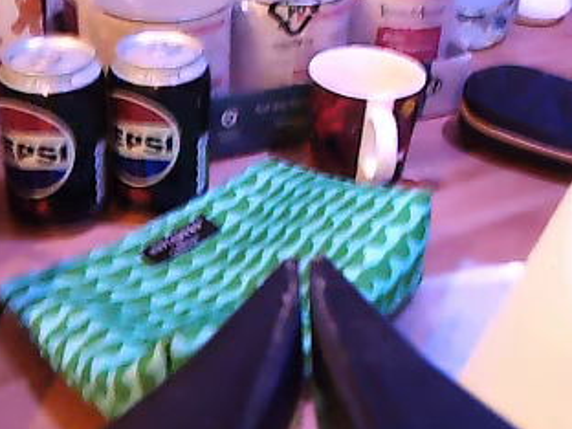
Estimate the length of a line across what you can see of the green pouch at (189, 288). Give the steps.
Actual size ≈ 22.6 cm
Endpoints: (37, 345), (429, 200)
Size in pixels = √((429 - 37)² + (345 - 200)²) = 418 px
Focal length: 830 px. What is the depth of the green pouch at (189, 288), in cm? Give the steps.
Depth = focal length × actual size / size in pixels = 830 × 22.6 / 418 = 44.9 cm
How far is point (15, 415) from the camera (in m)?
0.401
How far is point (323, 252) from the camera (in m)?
0.459
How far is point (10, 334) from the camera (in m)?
0.448
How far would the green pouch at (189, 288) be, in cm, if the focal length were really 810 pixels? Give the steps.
Depth = focal length × actual size / size in pixels = 810 × 22.6 / 418 = 43.8 cm
